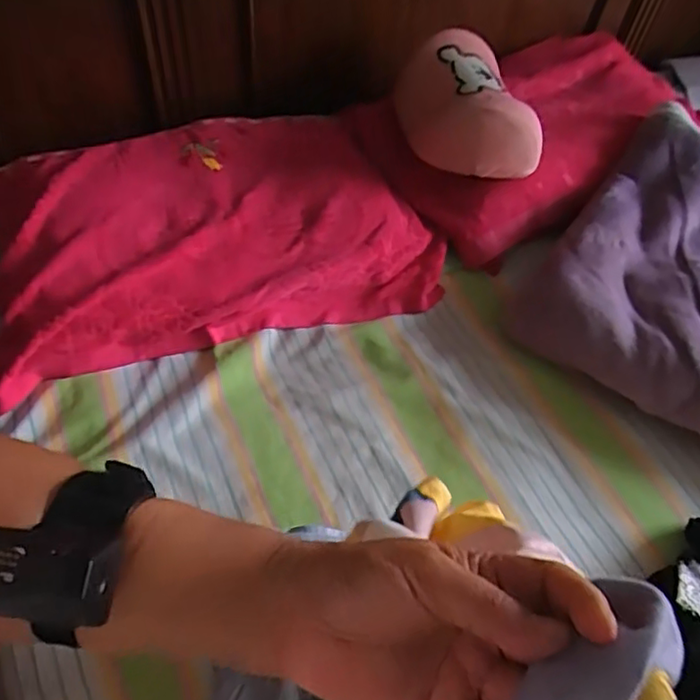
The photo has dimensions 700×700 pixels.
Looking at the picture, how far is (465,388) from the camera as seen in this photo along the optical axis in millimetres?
851

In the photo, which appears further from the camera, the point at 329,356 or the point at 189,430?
the point at 329,356

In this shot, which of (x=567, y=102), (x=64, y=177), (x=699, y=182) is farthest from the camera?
(x=567, y=102)

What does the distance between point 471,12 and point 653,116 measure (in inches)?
15.74

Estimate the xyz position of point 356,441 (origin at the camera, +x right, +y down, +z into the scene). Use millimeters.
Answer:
(9, 117, 791)

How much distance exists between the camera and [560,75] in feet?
3.934

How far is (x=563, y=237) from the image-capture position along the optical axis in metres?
0.944

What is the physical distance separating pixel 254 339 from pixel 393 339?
196mm

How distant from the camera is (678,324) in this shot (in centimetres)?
82.5

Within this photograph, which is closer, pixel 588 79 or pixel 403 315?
pixel 403 315

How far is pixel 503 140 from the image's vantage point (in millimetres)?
910

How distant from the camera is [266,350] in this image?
2.833 ft

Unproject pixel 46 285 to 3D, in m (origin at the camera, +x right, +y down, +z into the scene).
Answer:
(-0.383, -0.081, 0.783)

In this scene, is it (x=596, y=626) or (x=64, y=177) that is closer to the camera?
(x=596, y=626)

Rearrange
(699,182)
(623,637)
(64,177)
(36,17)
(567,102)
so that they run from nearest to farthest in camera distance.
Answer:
1. (623,637)
2. (36,17)
3. (64,177)
4. (699,182)
5. (567,102)

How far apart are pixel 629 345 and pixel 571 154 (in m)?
0.376

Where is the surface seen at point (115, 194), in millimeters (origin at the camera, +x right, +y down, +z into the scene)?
(-327, -217, 866)

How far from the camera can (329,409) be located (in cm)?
81.3

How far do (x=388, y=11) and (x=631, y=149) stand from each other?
1.635ft

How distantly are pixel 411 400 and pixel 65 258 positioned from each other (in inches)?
19.20

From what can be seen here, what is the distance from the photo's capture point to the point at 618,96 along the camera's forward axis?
45.87 inches

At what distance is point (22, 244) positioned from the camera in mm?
813

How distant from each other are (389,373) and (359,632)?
0.615 m
